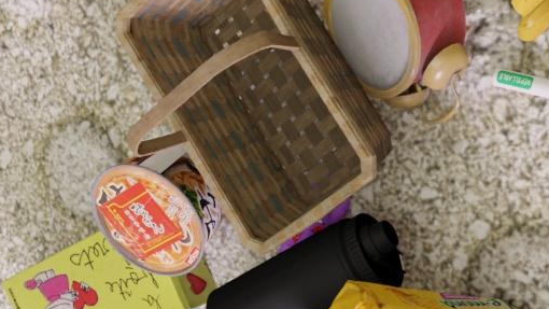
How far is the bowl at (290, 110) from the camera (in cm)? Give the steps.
Edge pixels: (255, 55), (328, 170)
True size ≈ 13.0 cm
Size in the image = sqrt((328 - 255)^2 + (170 - 55)^2) = 136 px
Focal length ≈ 990 px
Distance = focal length * true size / size in the image = 990 * 13.0 / 136 = 94.6 cm
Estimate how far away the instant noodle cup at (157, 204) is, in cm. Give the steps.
Edge pixels: (118, 164), (185, 274)
True size ≈ 12.8 cm
Size in the image = sqrt((185 - 118)^2 + (274 - 164)^2) = 129 px
Distance = focal length * true size / size in the image = 990 * 12.8 / 129 = 98.2 cm
